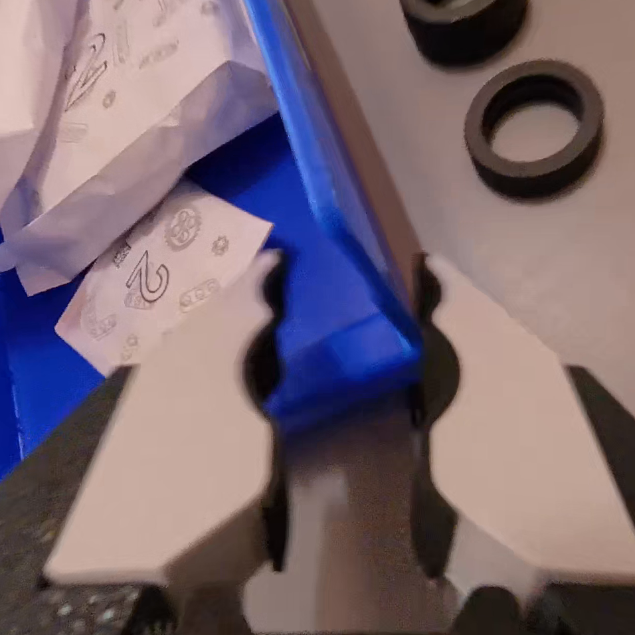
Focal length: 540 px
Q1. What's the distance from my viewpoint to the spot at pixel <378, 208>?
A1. 19.8 centimeters

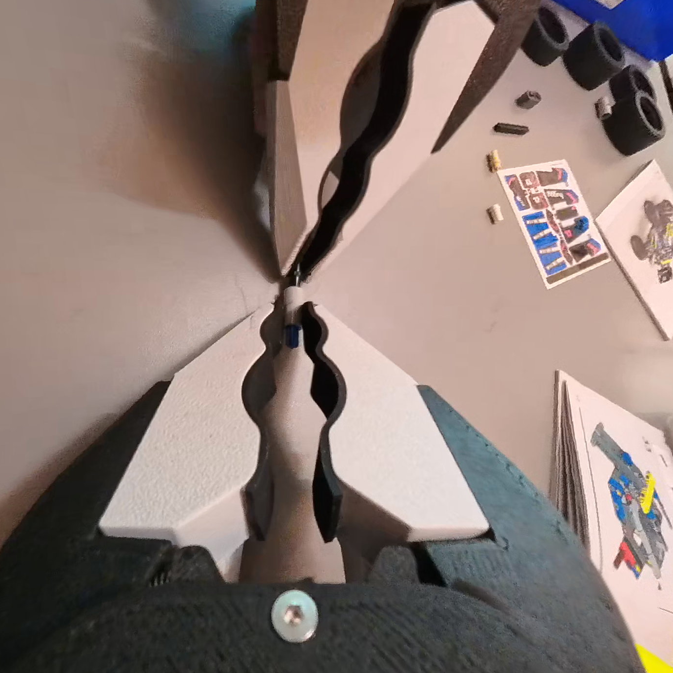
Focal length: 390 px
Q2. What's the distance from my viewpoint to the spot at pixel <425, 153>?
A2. 14.6 centimeters

